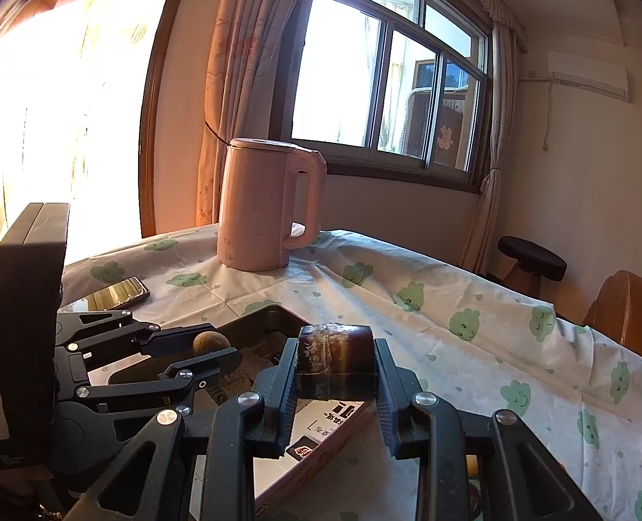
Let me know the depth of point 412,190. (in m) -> About 1.621 metres.
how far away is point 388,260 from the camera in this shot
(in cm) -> About 43.7 centimetres.
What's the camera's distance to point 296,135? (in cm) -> About 122.7 centimetres.
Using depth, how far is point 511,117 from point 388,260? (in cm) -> About 222.9 centimetres.
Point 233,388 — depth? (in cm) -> About 23.0 centimetres.
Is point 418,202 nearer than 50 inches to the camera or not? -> No.
